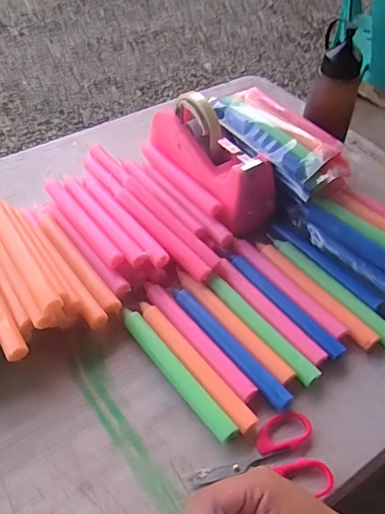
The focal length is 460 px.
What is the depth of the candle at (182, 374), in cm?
43.8
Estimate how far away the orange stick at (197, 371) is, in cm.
44.3
